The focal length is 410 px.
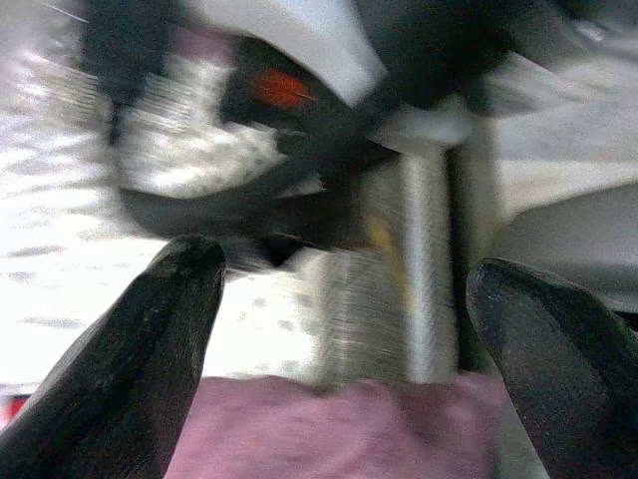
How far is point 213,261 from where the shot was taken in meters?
0.092

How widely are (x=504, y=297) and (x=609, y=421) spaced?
30mm

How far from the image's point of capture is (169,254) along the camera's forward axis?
0.269ft

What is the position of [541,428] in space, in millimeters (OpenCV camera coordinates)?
(41, 35, 74)

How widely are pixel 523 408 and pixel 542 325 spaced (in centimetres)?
2.0

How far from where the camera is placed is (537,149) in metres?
0.678

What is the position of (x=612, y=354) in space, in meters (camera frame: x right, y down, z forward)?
(0.043, 0.017, 0.060)

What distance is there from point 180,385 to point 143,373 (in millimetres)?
16

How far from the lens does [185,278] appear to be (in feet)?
0.243

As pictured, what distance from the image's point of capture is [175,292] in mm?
69

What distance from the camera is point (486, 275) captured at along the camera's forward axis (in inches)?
3.70

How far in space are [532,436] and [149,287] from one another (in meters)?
0.077

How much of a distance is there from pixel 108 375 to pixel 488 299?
0.077 meters

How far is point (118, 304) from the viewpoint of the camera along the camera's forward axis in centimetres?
6.6

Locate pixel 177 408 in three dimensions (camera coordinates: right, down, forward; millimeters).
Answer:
(-26, 31, 73)

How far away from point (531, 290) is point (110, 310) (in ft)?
0.244

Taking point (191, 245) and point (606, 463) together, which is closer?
point (606, 463)

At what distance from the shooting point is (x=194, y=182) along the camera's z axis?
317 millimetres

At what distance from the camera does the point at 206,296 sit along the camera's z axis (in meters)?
0.087

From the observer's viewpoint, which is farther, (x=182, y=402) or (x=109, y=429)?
(x=182, y=402)

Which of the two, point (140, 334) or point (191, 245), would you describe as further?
point (191, 245)
